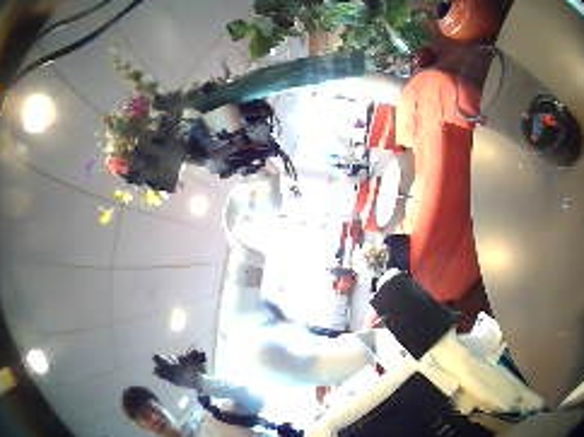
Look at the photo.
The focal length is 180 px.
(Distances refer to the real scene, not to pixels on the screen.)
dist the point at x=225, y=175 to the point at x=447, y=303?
63.8 inches

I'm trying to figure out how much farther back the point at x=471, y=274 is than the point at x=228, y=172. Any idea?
16.4 inches

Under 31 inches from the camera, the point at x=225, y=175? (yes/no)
Yes

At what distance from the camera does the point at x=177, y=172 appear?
8.1 inches

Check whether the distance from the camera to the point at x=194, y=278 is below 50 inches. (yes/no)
No

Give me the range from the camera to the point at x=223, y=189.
107.9 inches

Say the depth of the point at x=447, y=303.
39.2 inches

